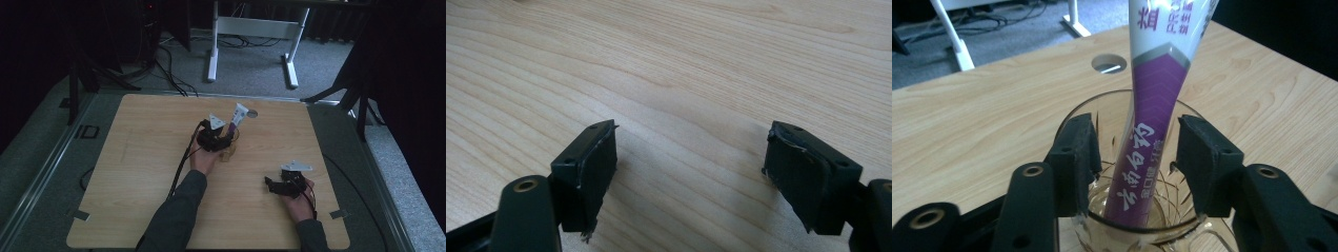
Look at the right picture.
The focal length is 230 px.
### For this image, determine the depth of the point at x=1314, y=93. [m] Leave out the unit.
0.300

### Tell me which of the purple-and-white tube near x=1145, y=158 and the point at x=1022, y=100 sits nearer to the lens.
purple-and-white tube near x=1145, y=158

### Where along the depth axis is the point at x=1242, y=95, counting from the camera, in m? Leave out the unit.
0.291

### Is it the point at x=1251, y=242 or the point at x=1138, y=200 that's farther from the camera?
point at x=1138, y=200

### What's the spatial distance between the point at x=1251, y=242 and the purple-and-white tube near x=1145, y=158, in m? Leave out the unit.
0.046

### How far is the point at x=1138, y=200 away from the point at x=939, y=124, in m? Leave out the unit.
0.234

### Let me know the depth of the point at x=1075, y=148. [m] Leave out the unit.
0.076

